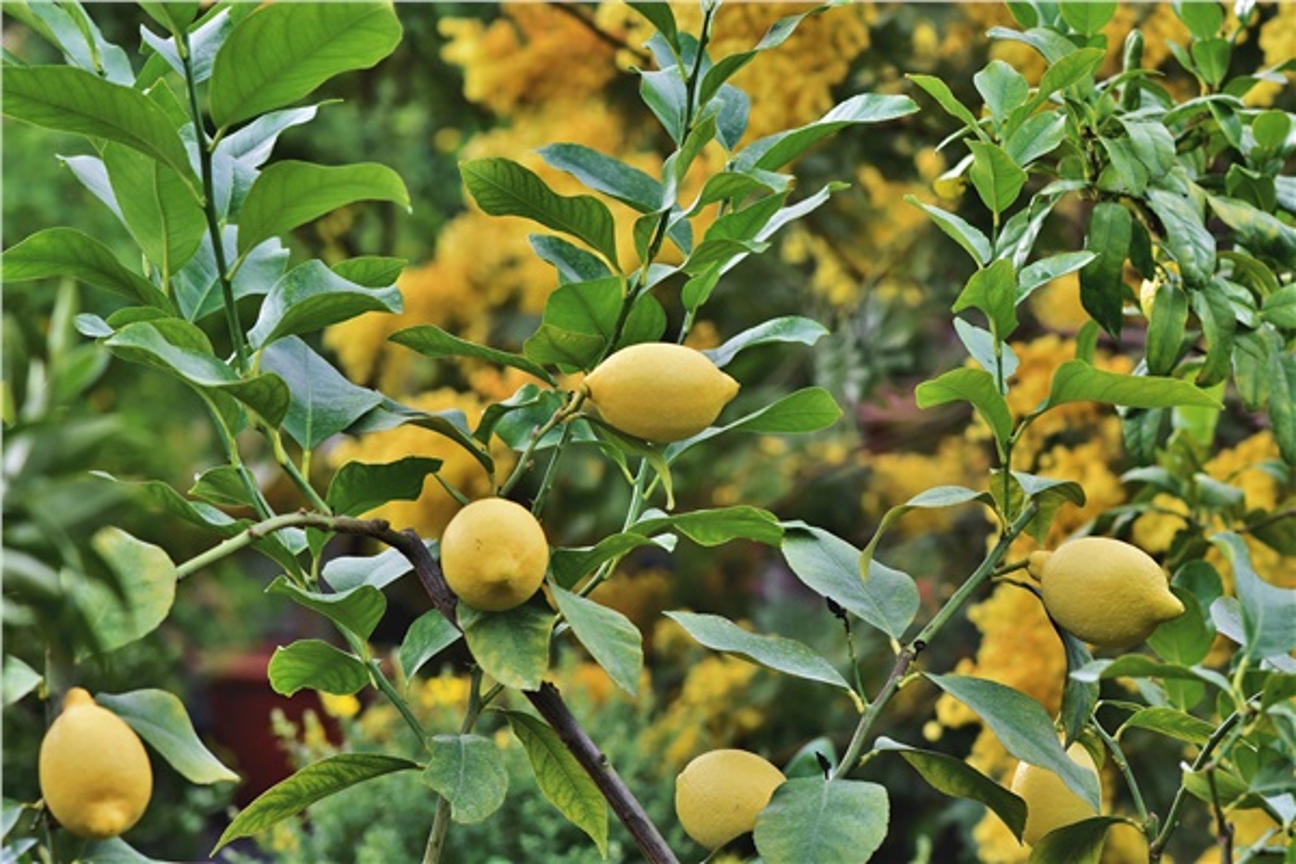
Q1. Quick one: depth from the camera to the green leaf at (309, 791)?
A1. Approximately 1631 millimeters.

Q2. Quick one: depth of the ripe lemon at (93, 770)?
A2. Approximately 1362 millimeters.

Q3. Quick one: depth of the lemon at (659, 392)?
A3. Approximately 1512 millimeters.

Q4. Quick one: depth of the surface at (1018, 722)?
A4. Approximately 1615 millimeters.

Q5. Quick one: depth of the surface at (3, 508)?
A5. Approximately 1205 millimeters.

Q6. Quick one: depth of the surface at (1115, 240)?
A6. Approximately 1773 millimeters.

